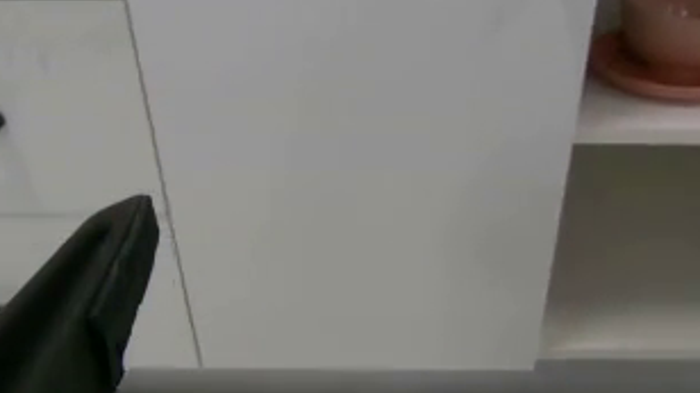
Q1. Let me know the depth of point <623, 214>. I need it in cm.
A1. 103.8cm

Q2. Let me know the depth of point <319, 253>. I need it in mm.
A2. 770mm

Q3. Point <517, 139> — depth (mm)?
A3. 701mm

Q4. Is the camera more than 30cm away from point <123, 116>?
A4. Yes

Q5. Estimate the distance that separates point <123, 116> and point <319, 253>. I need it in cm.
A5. 22.8cm

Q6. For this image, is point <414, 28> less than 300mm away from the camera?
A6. No

